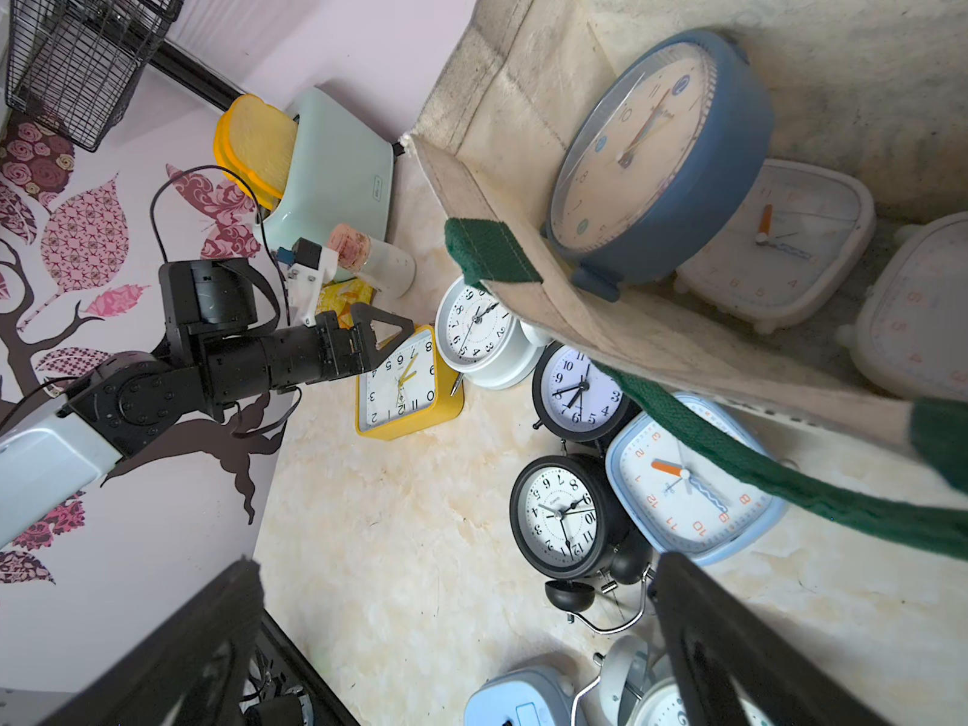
lateral correction for the yellow clock: left
tool tip to the yellow clock along axis (metres): 0.349
